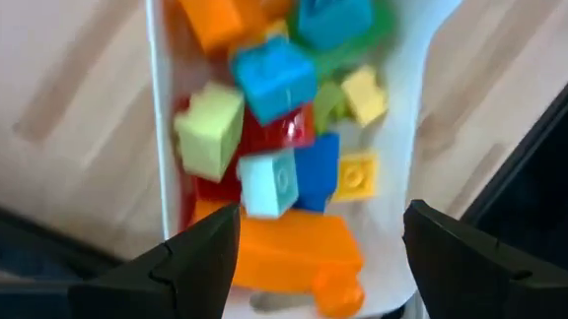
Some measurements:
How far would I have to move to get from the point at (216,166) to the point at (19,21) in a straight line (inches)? 5in or so.
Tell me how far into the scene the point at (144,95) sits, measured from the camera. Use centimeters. Around 20cm.
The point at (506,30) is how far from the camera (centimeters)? 24cm, roughly.
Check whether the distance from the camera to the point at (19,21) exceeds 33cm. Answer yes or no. No.
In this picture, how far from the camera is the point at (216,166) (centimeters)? 15cm.
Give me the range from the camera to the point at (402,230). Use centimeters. Estimated at 19cm.
